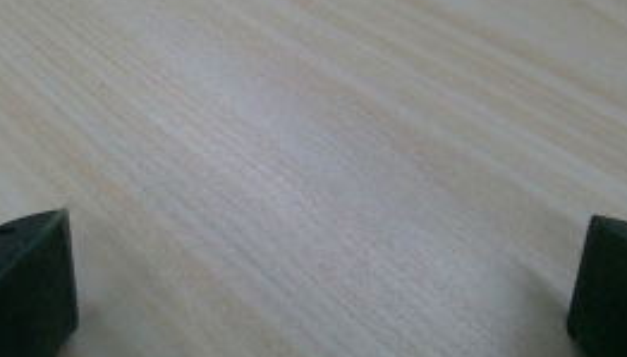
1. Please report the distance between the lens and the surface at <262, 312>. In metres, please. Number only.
0.10
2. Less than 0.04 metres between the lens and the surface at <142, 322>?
No.
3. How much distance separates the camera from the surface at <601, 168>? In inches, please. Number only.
5
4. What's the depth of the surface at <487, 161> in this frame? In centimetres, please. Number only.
12
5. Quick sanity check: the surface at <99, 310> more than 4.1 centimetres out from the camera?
Yes.
